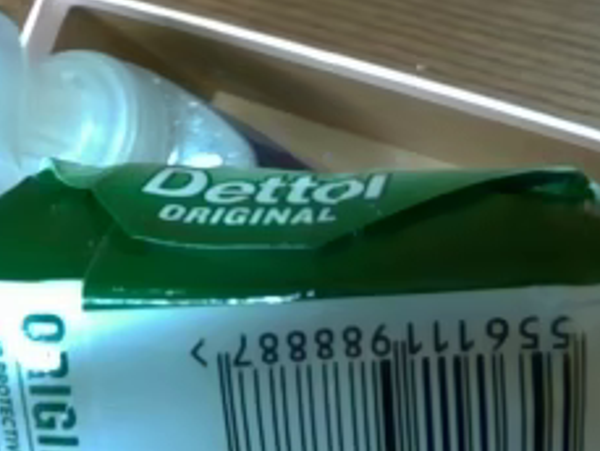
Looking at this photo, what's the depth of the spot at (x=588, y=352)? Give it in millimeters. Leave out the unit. 60
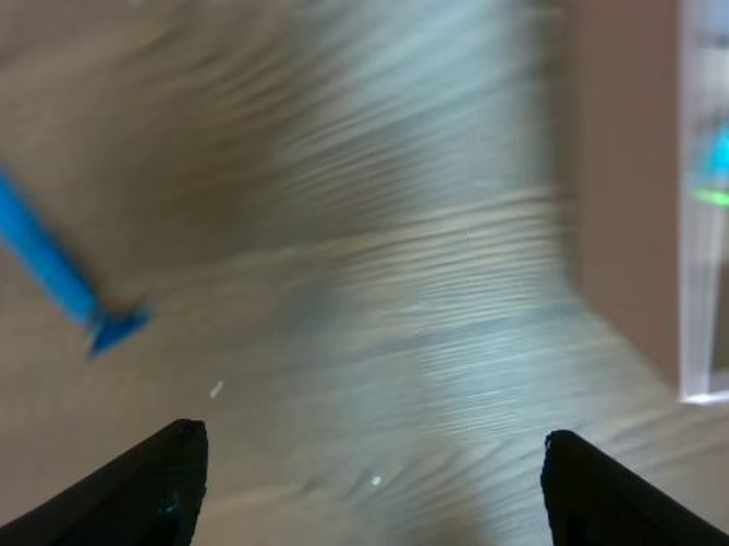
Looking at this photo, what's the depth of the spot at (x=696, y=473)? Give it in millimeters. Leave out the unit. 335
